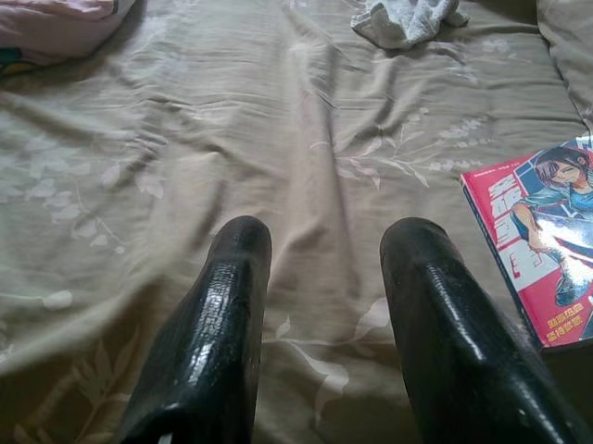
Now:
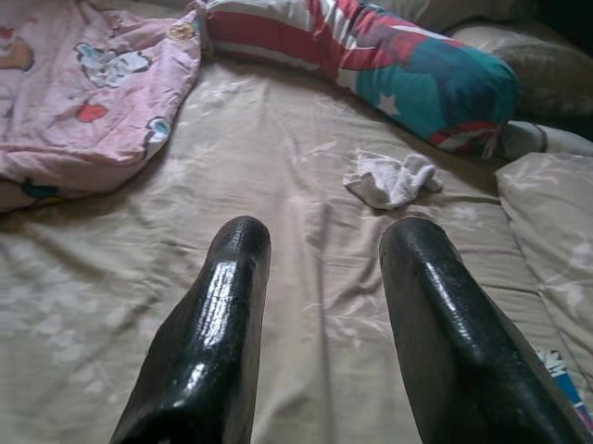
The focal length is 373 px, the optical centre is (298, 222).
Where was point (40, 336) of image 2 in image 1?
[35, 199]
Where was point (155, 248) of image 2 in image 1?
[143, 106]
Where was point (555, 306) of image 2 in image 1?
out of view
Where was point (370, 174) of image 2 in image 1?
[381, 5]
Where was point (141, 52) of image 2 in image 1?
out of view
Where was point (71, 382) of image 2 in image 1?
[75, 238]
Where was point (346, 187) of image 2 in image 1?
[354, 29]
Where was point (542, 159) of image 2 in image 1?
out of view
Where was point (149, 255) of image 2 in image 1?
[138, 113]
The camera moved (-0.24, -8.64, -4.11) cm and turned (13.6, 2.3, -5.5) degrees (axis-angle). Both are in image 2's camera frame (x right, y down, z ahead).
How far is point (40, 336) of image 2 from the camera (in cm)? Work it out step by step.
Same point in image 1: (35, 199)
Lens distortion: small
Corrected for the turn = (35, 199) rotated by (-13.6, -2.3, 5.5) degrees = (10, 262)
Shift in y = 262 - 336 = -74 px
Pixels from centre = 262 - 222 = 40 px
Depth = (focal length * move down - pixels from centre * move ahead) / shift = (373 * (-8.64) - 40 * (-4.11)) / (-74) = (-3222.72 - (-164.4)) / (-74) = -3058.32 / (-74) = 41.3 cm
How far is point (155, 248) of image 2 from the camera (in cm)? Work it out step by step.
Same point in image 1: (143, 106)
Lens distortion: small
Corrected for the turn = (143, 106) rotated by (-13.6, -2.3, 5.5) degrees = (140, 182)
Shift in y = 182 - 248 = -66 px
Pixels from centre = 182 - 222 = -40 px
Depth = (focal length * move down - pixels from centre * move ahead) / shift = (373 * (-8.64) - (-40) * (-4.11)) / (-66) = (-3222.72 - 164.4) / (-66) = -3387.12 / (-66) = 51.3 cm
